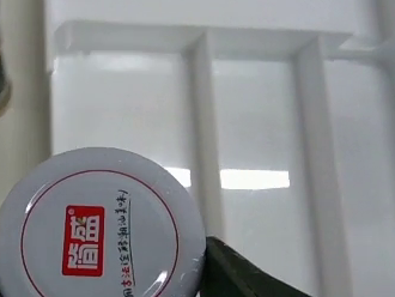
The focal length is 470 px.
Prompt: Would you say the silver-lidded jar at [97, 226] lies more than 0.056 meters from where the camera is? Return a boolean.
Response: True

